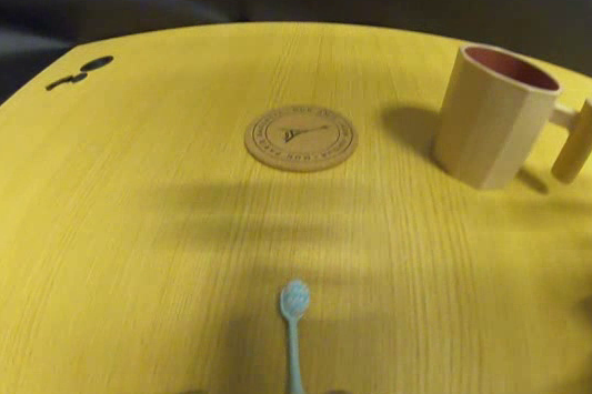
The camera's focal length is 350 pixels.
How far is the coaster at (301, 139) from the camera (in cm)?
28.2
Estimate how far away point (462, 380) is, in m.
0.157
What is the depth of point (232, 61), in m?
0.383
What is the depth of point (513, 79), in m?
0.187
